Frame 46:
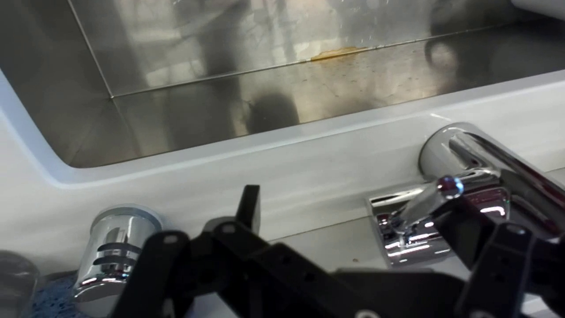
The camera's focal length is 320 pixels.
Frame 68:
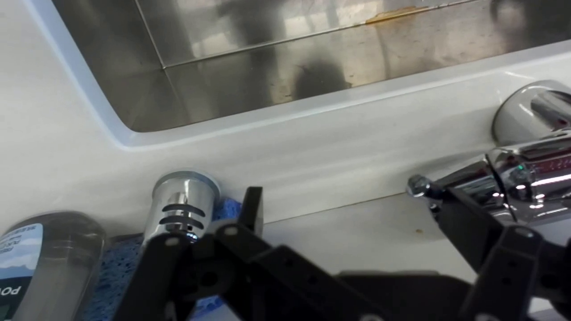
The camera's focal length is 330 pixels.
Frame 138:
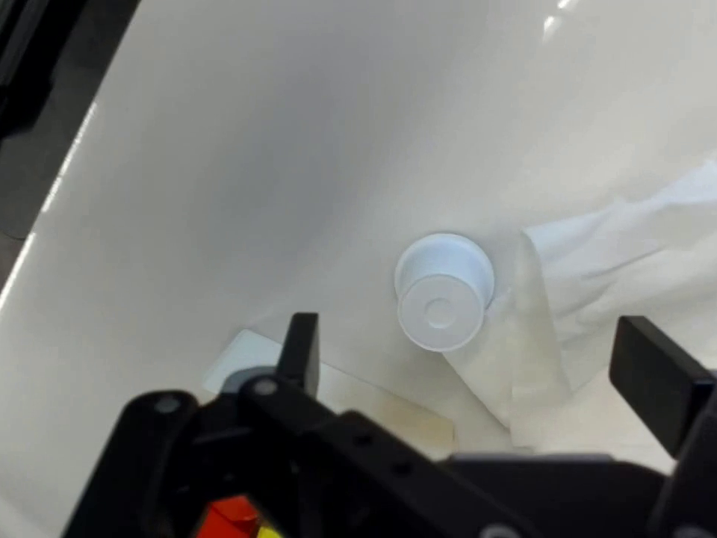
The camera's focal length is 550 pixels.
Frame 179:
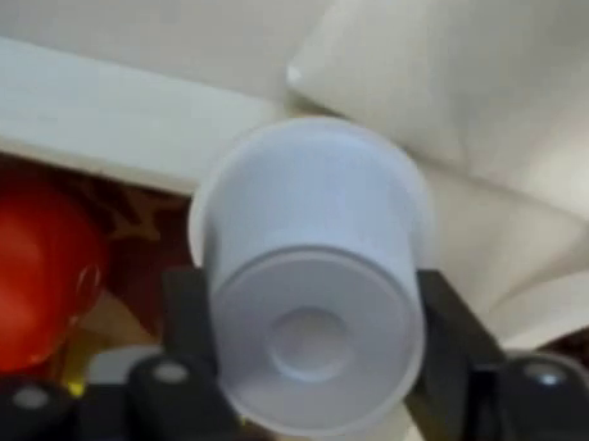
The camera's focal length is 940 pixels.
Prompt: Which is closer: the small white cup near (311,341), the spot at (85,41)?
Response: the small white cup near (311,341)

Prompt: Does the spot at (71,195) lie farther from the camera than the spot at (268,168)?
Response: yes

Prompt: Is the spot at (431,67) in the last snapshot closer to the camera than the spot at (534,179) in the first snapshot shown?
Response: no

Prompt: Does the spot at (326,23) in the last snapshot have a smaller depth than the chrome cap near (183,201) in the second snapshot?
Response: no

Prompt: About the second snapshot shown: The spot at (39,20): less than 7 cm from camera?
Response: no

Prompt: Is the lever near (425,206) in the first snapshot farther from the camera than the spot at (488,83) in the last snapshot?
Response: no

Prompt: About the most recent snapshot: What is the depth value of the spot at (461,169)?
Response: roughly 29.4 cm

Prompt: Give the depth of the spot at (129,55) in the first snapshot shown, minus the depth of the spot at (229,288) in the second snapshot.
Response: 20.8 cm

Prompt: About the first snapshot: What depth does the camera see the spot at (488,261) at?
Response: roughly 9.1 cm

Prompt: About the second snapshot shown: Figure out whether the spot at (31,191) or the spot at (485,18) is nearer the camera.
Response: the spot at (31,191)

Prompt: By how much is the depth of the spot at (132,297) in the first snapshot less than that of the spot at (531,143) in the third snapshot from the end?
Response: 10.0 cm

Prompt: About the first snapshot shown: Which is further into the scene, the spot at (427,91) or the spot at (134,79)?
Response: the spot at (134,79)

